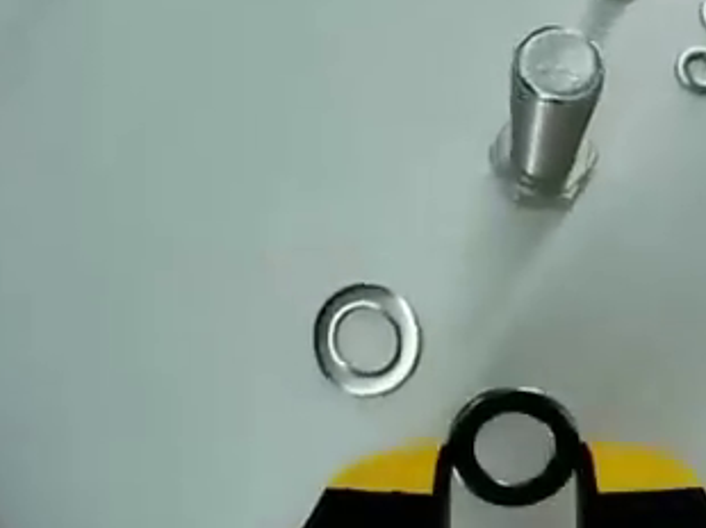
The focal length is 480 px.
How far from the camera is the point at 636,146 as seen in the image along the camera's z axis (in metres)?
0.138

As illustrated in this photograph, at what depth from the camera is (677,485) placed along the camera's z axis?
6.8 cm

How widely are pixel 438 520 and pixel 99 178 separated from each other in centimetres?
21.3

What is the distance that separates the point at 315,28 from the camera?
0.183m

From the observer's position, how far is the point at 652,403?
12.9 cm

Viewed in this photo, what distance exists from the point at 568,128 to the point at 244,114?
13.4 centimetres

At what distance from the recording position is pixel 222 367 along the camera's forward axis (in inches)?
7.07

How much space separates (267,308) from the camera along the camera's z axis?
175mm

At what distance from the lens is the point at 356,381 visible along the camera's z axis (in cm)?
16.1

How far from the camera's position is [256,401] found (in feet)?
0.570

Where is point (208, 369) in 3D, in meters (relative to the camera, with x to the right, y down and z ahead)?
(-0.059, 0.041, 0.182)

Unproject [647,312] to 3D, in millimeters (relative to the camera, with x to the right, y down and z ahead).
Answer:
(92, 17, 132)

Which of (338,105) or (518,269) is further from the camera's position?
(338,105)

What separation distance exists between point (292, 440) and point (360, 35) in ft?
0.503

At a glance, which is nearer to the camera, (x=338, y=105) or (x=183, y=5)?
(x=338, y=105)

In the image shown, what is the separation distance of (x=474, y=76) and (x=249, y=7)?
112 mm

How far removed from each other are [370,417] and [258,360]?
4.6 cm

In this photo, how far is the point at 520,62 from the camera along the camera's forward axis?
8.5cm

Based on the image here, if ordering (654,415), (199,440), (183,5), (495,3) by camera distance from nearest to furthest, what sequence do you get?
(654,415), (495,3), (199,440), (183,5)

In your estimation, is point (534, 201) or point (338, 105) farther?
point (338, 105)

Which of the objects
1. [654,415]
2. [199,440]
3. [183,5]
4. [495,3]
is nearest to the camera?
[654,415]

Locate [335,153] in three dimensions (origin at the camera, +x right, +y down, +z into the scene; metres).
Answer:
(-0.007, -0.039, 0.172)

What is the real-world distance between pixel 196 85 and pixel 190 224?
0.062m
